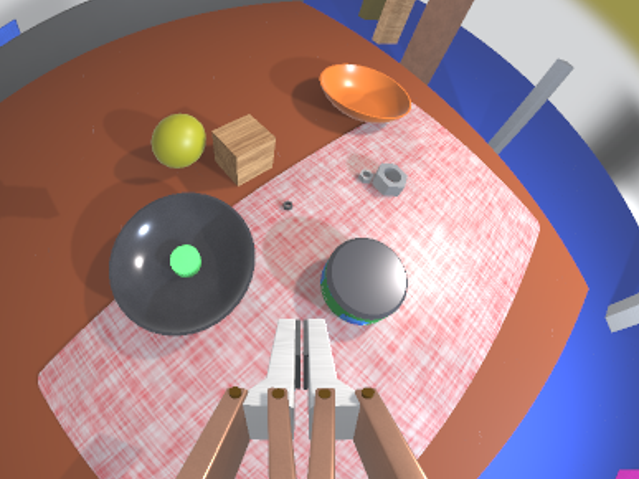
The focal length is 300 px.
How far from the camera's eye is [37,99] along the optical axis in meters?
0.354

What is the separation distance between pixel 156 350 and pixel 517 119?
147.4cm

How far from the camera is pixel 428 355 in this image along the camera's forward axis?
28.8 cm

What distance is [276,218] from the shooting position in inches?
12.82

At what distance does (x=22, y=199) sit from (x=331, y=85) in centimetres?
50.7

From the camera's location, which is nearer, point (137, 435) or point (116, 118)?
point (137, 435)

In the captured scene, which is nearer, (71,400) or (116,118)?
(71,400)

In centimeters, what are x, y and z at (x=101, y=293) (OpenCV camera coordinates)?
(-22.8, 5.1, 24.7)

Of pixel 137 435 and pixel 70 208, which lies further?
pixel 70 208

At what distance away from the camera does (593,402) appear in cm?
106.8

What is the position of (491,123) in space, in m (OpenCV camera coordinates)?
(1.354, -0.947, 1.959)

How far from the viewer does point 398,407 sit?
0.257 m

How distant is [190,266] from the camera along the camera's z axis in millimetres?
265

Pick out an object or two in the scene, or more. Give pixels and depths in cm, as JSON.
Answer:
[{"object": "cap", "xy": [185, 261], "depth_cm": 26.6}, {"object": "block", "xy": [243, 149], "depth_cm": 29.9}, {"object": "bowl", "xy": [154, 273], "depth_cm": 26.5}, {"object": "can", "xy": [364, 281], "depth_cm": 27.4}, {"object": "nut", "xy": [393, 175], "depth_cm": 38.2}, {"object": "ball", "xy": [179, 141], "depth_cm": 28.5}]

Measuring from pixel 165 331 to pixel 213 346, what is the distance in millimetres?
51

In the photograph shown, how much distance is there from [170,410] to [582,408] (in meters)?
2.041

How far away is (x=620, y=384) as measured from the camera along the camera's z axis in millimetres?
1174

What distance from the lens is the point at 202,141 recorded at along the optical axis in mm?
310
